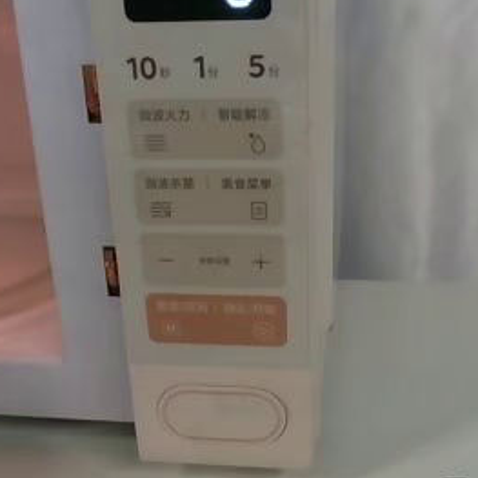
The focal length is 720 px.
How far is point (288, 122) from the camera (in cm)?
26.3
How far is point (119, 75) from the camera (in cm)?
26.4
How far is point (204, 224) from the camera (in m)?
0.282
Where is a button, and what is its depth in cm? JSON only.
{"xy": [222, 417], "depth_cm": 31.5}
